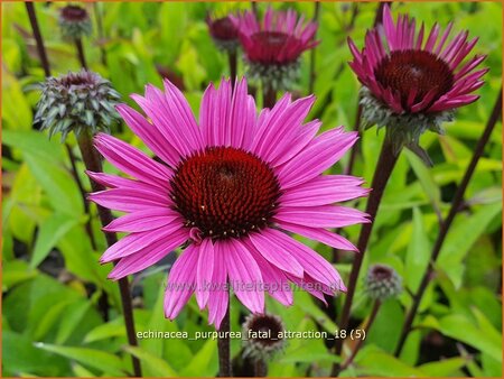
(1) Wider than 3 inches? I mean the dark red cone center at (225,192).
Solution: no
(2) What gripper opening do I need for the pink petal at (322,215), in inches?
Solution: 0.3 inches or so.
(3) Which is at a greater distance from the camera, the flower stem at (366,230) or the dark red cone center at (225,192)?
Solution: The flower stem, I'd say.
